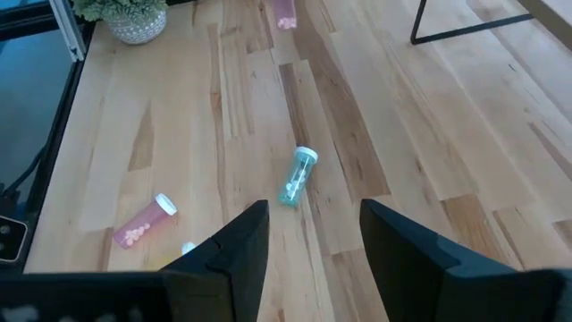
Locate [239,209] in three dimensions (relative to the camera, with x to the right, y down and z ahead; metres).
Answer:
(-0.056, 0.053, 0.317)

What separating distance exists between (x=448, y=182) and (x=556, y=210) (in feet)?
0.330

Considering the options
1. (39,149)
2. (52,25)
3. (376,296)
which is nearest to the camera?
(376,296)

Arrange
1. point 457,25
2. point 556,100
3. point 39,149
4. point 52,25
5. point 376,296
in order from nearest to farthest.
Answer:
point 376,296, point 556,100, point 39,149, point 457,25, point 52,25

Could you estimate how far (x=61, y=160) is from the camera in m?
0.376

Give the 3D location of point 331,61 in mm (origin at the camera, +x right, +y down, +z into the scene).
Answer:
(58, -145, 420)

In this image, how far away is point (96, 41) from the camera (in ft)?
1.649

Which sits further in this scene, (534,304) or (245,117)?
(245,117)

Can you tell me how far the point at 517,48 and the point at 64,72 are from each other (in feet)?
2.256

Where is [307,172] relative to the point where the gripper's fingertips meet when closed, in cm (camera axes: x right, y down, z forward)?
(0.8, -0.6, 21.4)

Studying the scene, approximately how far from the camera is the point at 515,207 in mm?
289

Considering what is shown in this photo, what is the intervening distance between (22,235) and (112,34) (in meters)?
0.365

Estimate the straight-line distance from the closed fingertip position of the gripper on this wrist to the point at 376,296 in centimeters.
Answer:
19.6

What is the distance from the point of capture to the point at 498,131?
33.3 centimetres

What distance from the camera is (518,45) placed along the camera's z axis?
0.397 metres

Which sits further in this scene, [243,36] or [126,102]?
[243,36]

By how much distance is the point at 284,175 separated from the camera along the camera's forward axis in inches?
13.08

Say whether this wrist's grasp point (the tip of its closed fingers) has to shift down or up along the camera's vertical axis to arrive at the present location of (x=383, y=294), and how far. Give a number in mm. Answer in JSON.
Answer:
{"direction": "down", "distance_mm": 22}

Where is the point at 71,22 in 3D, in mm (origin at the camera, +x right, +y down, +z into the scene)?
(-363, -228, 471)

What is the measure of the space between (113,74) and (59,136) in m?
0.123

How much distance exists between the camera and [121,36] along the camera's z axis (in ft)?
1.511

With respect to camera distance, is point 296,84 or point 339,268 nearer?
point 339,268

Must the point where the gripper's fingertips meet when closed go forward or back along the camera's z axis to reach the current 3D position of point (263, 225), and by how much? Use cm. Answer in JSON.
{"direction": "back", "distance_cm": 2.2}

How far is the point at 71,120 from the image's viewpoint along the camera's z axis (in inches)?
16.21

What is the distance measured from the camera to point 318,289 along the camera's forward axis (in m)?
0.269

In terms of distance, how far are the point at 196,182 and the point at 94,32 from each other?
15.63 inches

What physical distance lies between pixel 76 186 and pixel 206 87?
0.208 m
